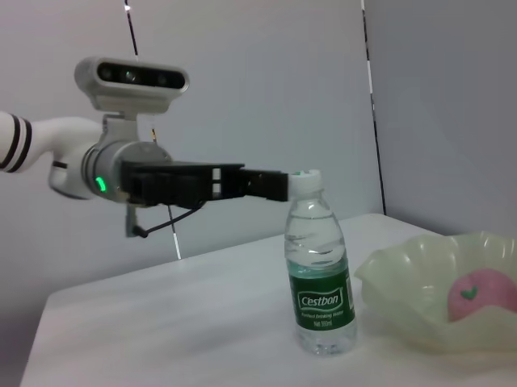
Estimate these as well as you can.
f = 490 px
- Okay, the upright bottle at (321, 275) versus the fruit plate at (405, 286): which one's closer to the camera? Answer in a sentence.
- I'd say the upright bottle.
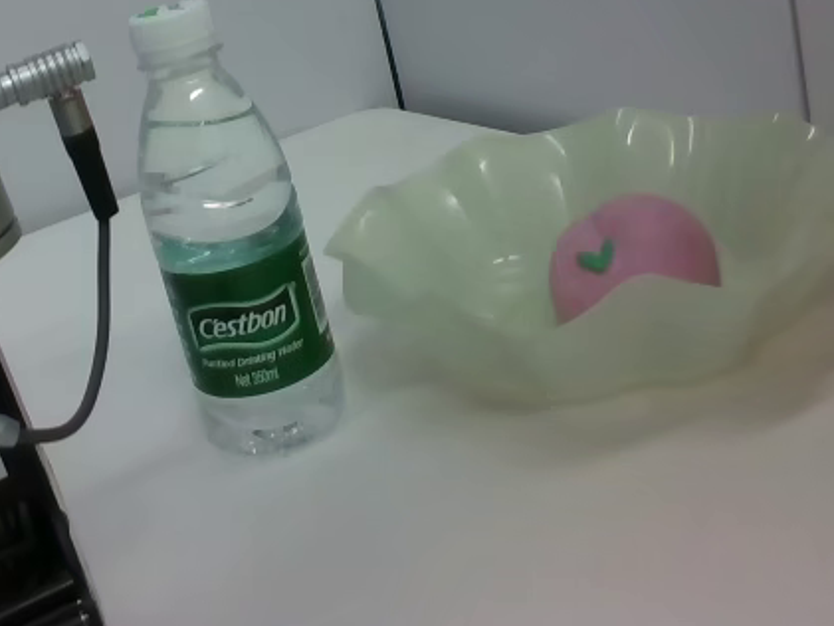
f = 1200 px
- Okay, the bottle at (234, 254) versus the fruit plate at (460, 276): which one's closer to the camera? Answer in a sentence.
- I'd say the bottle.
